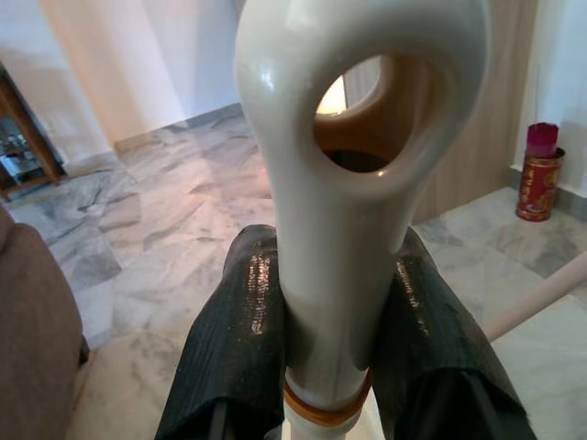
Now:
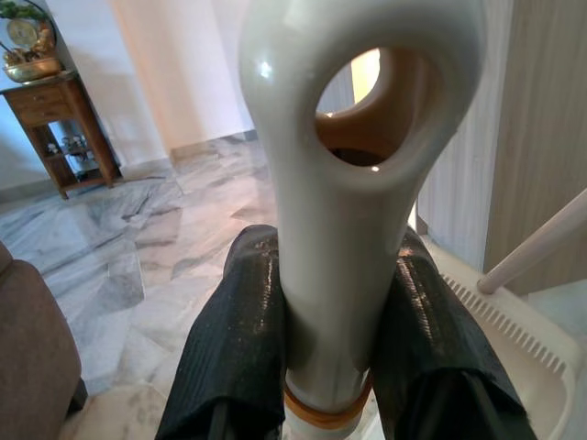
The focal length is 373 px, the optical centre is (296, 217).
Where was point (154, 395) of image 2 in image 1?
[153, 337]
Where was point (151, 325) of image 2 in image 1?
[135, 288]
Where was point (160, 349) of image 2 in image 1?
[149, 304]
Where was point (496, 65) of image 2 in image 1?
hidden
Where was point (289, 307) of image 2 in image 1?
on the gripper
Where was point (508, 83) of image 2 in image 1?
hidden
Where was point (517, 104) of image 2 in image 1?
hidden
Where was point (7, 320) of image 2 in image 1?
[21, 274]
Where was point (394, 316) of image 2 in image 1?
on the gripper
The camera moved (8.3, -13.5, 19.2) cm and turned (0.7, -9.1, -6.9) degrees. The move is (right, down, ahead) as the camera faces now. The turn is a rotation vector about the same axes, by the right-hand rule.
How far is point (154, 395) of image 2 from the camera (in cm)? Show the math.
In image 1: (153, 337)
Lens distortion: small
Without the rotation = (153, 337) rotated by (-0.7, 9.1, 6.9) degrees = (204, 322)
Shift in y = 322 − 395 = -73 px
Pixels from centre = 322 − 217 = 105 px
Depth = (focal length × move down − pixels from centre × move ahead) / shift = (373 × (-13.5) − 105 × 19.2) / (-73) = (-5035.5 − 2016) / (-73) = -7051.5 / (-73) = 96.6 cm
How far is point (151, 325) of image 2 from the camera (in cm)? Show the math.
In image 1: (135, 288)
Lens distortion: small
Without the rotation = (135, 288) rotated by (-0.7, 9.1, 6.9) degrees = (194, 273)
Shift in y = 273 − 325 = -52 px
Pixels from centre = 273 − 217 = 56 px
Depth = (focal length × move down − pixels from centre × move ahead) / shift = (373 × (-13.5) − 56 × 19.2) / (-52) = (-5035.5 − 1075.2) / (-52) = -6110.7 / (-52) = 117.5 cm
